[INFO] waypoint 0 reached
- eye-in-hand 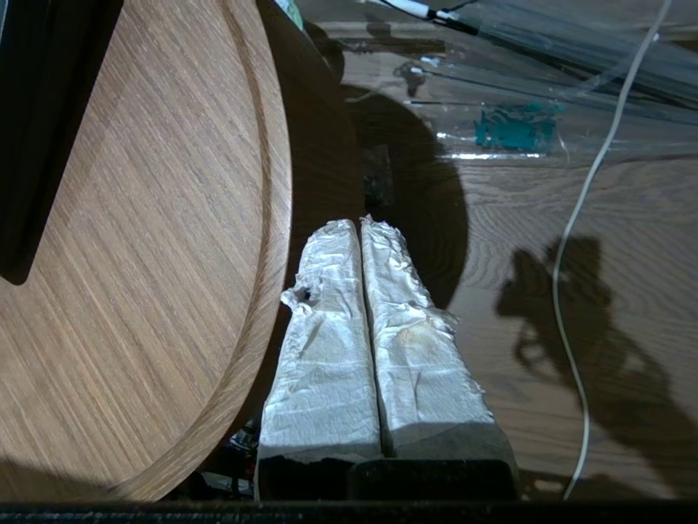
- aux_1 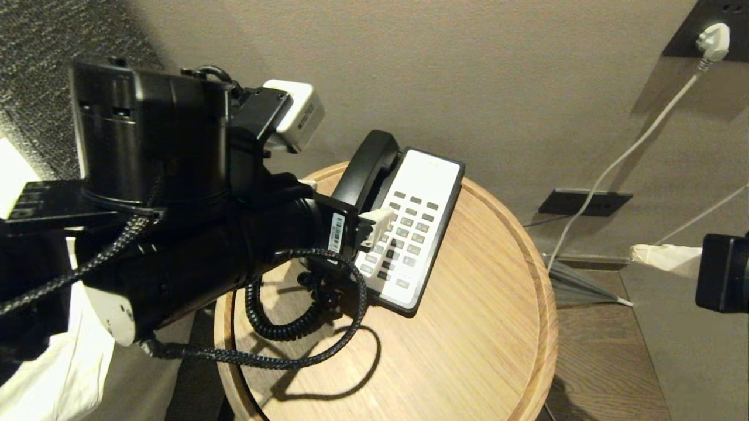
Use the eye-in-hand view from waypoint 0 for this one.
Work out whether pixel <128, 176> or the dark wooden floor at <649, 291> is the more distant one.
the dark wooden floor at <649, 291>

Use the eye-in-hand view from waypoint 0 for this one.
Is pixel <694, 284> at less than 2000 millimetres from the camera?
yep

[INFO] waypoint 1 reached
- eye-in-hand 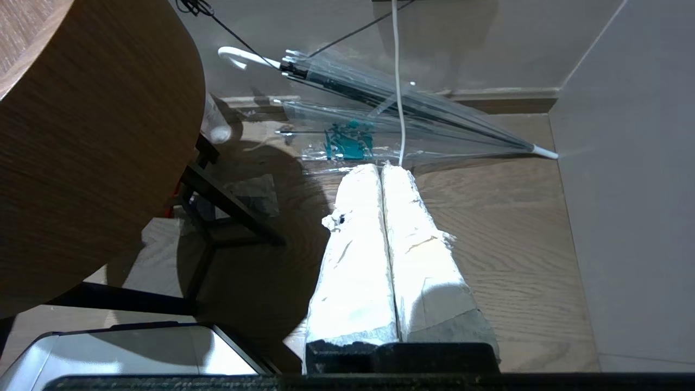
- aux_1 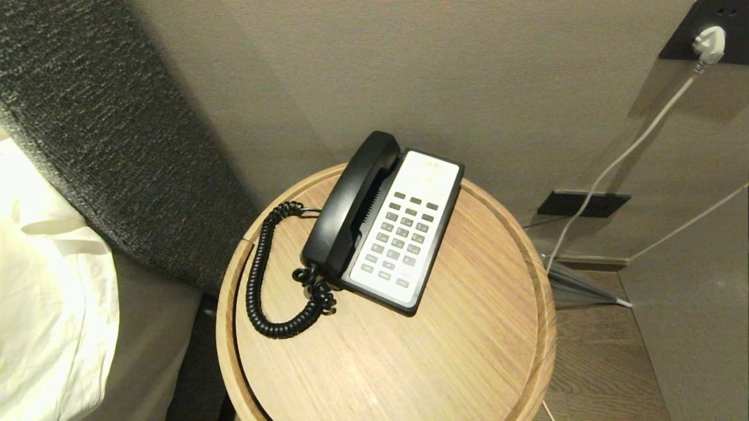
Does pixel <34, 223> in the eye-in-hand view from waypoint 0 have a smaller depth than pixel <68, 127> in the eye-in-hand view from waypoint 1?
nope

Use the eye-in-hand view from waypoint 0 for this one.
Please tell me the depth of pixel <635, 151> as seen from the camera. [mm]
around 671 millimetres

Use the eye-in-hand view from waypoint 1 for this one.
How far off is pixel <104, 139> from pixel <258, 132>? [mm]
around 654 millimetres

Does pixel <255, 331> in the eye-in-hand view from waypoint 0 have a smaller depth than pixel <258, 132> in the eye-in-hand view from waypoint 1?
yep

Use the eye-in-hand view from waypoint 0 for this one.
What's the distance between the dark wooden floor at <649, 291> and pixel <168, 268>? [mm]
around 739 millimetres

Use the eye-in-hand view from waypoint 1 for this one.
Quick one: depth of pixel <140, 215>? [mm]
around 306 millimetres

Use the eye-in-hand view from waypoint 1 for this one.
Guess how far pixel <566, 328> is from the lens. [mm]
around 686 millimetres

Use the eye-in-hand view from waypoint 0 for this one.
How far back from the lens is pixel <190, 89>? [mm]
around 219 millimetres

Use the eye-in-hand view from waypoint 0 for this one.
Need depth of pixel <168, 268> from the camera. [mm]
around 231 millimetres

